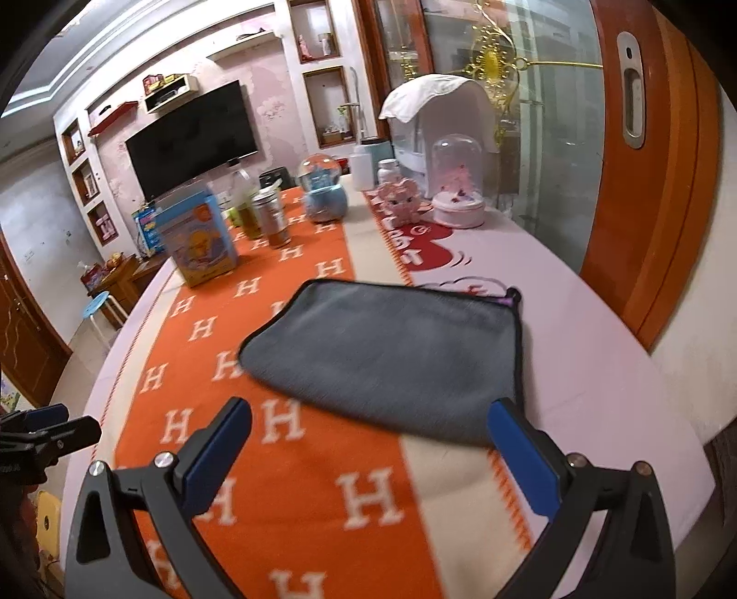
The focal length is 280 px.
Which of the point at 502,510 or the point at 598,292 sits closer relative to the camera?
the point at 502,510

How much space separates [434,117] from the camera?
0.460 m

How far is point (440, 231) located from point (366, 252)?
0.144 m

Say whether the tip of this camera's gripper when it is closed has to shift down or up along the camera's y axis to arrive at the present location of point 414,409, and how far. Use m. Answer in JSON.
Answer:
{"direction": "down", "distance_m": 0.041}

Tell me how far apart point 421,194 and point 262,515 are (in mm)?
663

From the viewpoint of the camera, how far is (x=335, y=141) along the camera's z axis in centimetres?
178.6

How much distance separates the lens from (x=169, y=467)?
0.060m

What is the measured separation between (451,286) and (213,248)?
1.430ft

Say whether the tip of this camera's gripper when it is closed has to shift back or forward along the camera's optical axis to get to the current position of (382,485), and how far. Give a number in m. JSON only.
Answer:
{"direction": "forward", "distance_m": 0.070}

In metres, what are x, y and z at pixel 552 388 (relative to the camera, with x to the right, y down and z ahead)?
(0.183, 0.072, 0.233)

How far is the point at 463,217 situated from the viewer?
0.477m

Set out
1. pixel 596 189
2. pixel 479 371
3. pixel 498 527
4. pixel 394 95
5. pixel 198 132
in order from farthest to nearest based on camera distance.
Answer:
pixel 198 132, pixel 394 95, pixel 596 189, pixel 479 371, pixel 498 527

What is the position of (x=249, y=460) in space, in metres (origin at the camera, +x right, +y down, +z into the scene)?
(-0.115, 0.138, 0.227)

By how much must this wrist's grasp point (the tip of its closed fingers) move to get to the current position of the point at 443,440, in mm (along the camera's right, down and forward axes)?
(61, 68, 89)

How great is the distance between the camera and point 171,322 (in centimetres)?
42.5

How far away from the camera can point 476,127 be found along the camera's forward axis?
469 mm

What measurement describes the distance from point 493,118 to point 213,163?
81.50 inches

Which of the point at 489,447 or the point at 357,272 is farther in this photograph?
the point at 357,272

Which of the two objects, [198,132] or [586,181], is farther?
[198,132]

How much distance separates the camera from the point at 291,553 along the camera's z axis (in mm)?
161

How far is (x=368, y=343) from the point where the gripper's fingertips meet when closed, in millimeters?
175

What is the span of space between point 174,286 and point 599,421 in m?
0.763

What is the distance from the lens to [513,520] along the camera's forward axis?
0.508ft

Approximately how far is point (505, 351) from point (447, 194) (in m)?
0.360

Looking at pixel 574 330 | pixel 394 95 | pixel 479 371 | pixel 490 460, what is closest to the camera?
pixel 490 460

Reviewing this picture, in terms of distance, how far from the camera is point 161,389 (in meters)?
0.309

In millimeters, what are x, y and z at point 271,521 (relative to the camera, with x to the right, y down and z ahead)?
(-84, 174, 182)
